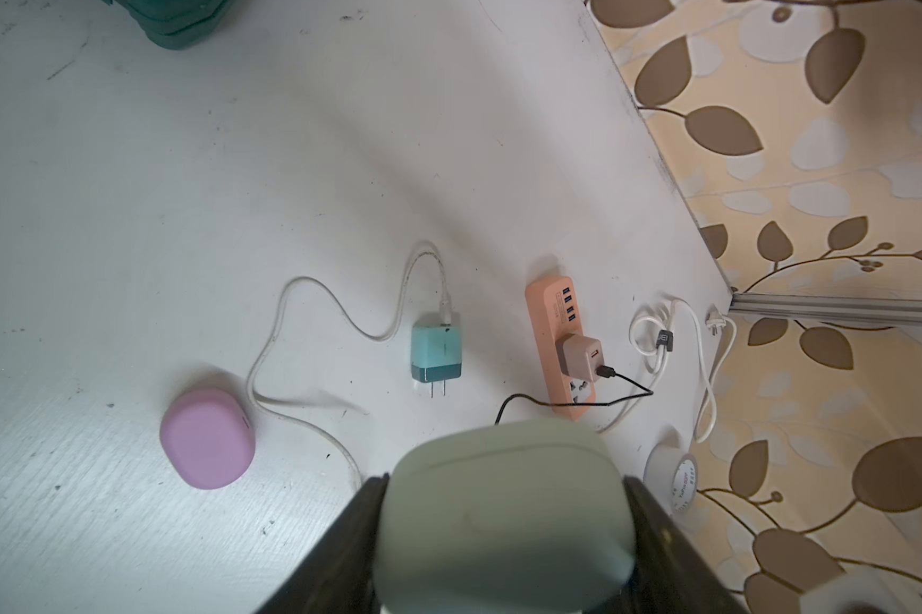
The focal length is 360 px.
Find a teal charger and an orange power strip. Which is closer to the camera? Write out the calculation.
Teal charger: pixel (436, 342), depth ~ 30.9 cm
Orange power strip: pixel (553, 307), depth ~ 39.1 cm
Comparison: 30.9 < 39.1
Closer to the camera: teal charger
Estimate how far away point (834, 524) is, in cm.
55.7
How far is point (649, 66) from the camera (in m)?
0.495
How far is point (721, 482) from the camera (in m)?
0.679
